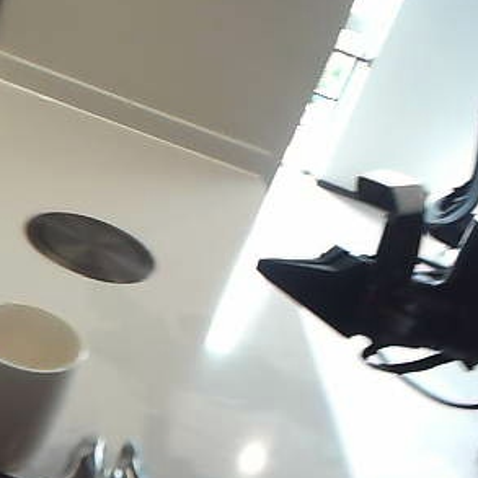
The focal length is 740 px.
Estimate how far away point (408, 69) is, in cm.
380.8
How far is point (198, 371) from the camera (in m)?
0.73
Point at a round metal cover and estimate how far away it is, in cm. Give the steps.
Location: (90, 247)
Opposite edges: (24, 226), (154, 269)
Span in pixels = √((154 − 24)² + (269 − 226)²) = 137 px
Actual span ≈ 16.5 cm
Distance from the camera = focal length × actual span ÷ span in pixels = 740 × 16.5 ÷ 137 = 89.1 cm
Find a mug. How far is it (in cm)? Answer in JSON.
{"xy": [15, 377], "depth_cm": 49.6}
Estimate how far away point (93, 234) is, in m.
0.93
